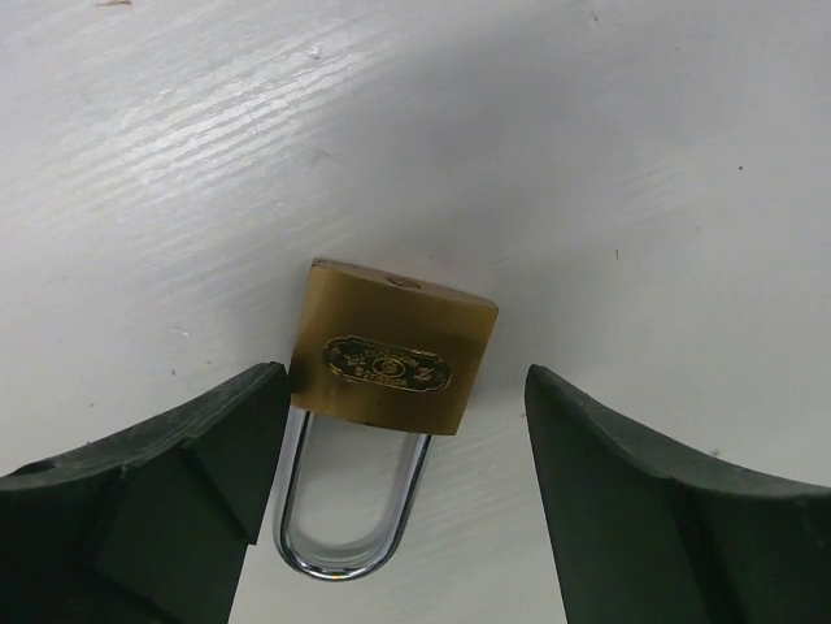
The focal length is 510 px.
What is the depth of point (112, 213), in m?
0.15
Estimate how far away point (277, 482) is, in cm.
18.4
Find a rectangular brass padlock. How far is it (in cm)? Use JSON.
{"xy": [387, 354], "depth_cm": 15.4}
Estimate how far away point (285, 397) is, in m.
0.15
